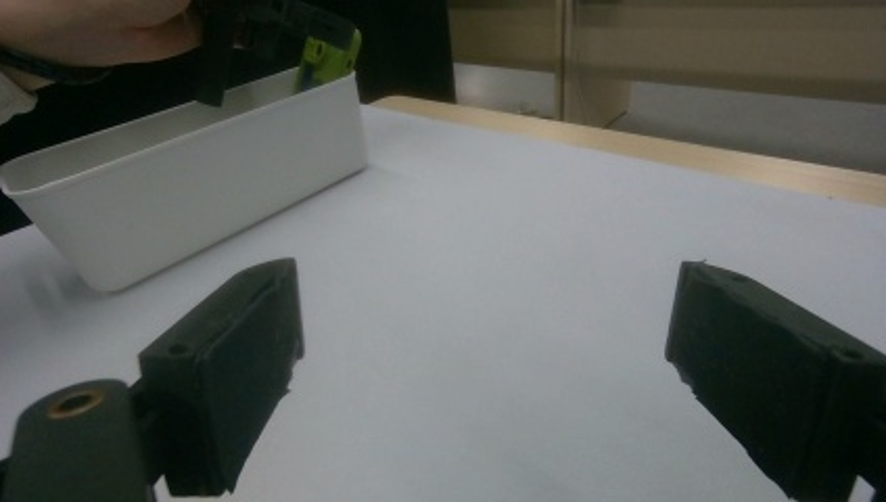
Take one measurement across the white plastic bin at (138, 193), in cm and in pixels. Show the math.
True span ≈ 25.8 cm
Opposite edges: (43, 231), (363, 128)
Span in pixels = √((363 - 43)² + (231 - 128)²) = 336 px
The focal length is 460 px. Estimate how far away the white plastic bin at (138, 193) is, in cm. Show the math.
Depth = focal length × true span / span in pixels = 460 × 25.8 / 336 = 35.3 cm
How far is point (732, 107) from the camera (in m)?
2.106
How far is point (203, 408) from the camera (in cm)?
6.1
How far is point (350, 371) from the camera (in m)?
0.257
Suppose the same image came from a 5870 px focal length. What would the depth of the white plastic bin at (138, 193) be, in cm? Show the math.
Depth = focal length × true span / span in pixels = 5870 × 25.8 / 336 = 450.7 cm
